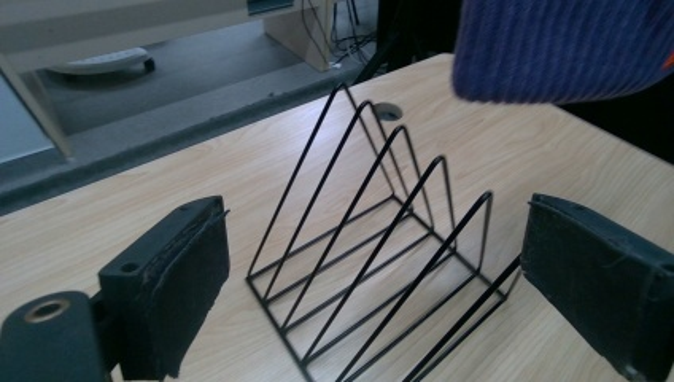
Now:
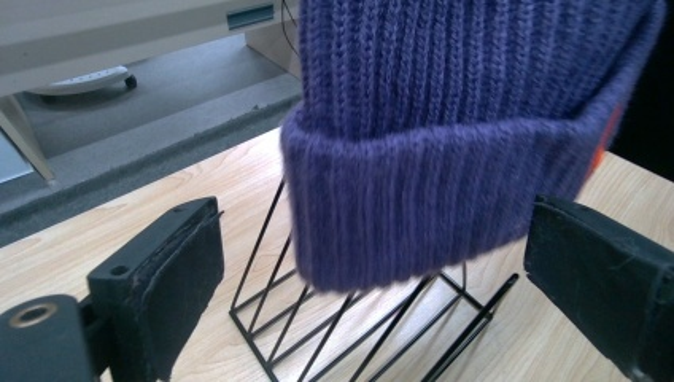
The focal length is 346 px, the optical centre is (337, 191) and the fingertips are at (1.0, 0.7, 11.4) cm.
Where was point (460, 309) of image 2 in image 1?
[473, 289]
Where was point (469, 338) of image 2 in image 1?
[478, 317]
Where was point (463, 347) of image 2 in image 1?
[474, 325]
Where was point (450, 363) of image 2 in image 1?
[463, 339]
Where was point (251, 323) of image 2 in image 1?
[267, 291]
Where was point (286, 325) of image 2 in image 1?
[301, 294]
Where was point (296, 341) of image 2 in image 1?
[310, 310]
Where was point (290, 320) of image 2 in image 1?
[304, 290]
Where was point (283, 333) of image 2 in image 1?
[297, 302]
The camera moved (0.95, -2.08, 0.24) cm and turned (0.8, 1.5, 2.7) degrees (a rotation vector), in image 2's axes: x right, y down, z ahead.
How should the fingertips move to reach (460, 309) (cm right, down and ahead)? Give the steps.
In image 1: (473, 289)
Lens distortion: small
Corrected for the turn = (473, 289) rotated by (-0.8, -1.5, -2.7) degrees = (468, 287)
Parallax in y = 287 - 309 = -22 px
Pixels from centre = 287 - 191 = 96 px
Depth = (focal length * move down - pixels from centre * move ahead) / parallax = (346 * (-2.08) - 96 * 0.24) / (-22) = (-719.68 - 23.04) / (-22) = -742.72 / (-22) = 33.8 cm
Right of the camera = (x - centre x) * depth / focal length = (460 - 337) * 33.8 / 346 = 12.0 cm
Down from the camera = (y - centre y) * depth / focal length = (309 - 191) * 33.8 / 346 = 11.5 cm
Offset = (right, down, depth) - fingertips = (12.0, 11.5, 33.8) - (1.0, 0.7, 11.4) = (11.0, 10.8, 22.4) cm
Would the fingertips close on that exact spot? no
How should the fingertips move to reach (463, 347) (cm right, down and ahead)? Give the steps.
In image 1: (474, 325)
Lens distortion: small
Corrected for the turn = (474, 325) rotated by (-0.8, -1.5, -2.7) degrees = (471, 323)
Parallax in y = 323 - 347 = -24 px
Pixels from centre = 323 - 191 = 132 px
Depth = (focal length * move down - pixels from centre * move ahead) / parallax = (346 * (-2.08) - 132 * 0.24) / (-24) = (-719.68 - 31.68) / (-24) = -751.36 / (-24) = 31.3 cm
Right of the camera ~ 11.5 cm
Down from the camera ~ 14.3 cm
Offset = (right, down, depth) - fingertips = (11.5, 14.3, 31.3) - (1.0, 0.7, 11.4) = (10.5, 13.6, 19.9) cm
Would the fingertips close on that exact spot? no
